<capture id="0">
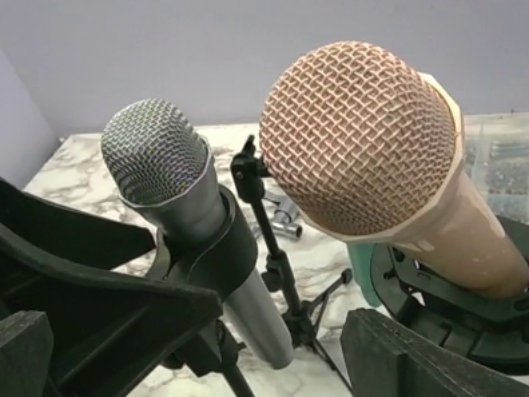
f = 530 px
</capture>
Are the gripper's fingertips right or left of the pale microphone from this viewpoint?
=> Left.
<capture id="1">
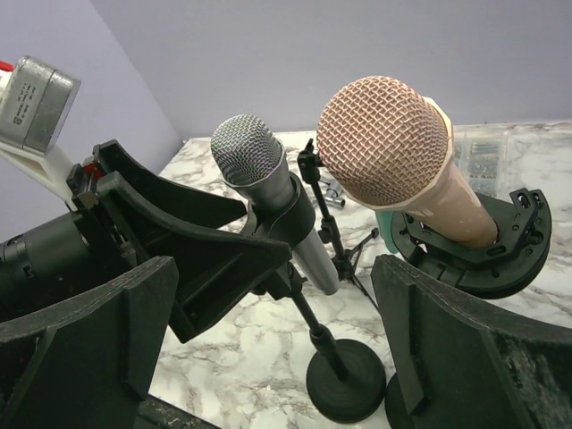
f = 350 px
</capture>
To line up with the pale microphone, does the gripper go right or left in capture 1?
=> Right.
